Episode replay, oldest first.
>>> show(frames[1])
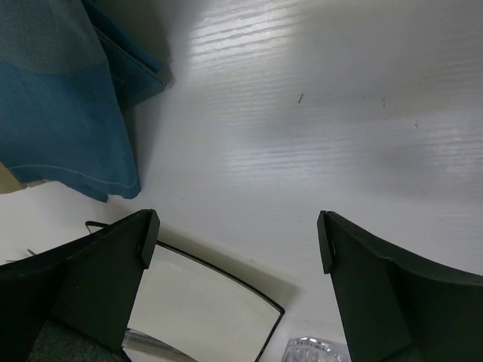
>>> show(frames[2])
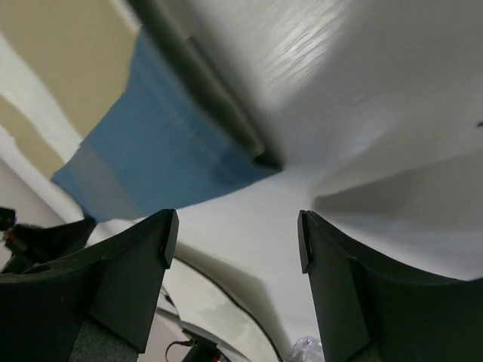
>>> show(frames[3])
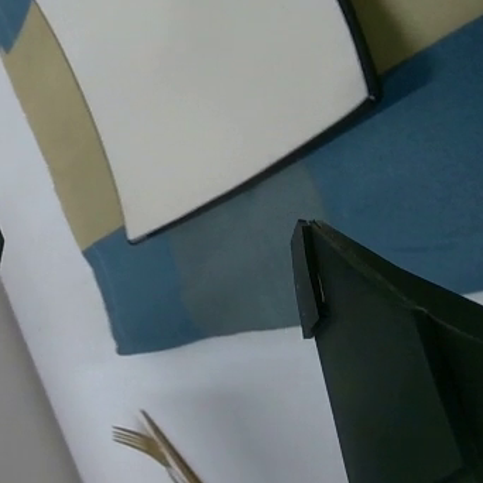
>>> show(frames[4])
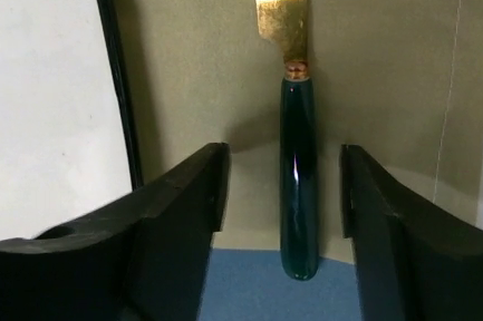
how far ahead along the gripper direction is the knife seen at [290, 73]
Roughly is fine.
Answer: Estimated 11 mm.
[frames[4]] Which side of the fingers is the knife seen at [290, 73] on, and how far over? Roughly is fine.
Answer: 3 mm to the right, approximately.
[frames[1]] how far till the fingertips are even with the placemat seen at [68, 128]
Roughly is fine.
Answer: Approx. 62 mm.
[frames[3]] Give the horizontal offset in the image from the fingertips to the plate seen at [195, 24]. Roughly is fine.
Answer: Just about 20 mm to the right.
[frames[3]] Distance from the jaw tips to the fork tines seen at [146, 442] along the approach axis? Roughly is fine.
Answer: Something like 48 mm.
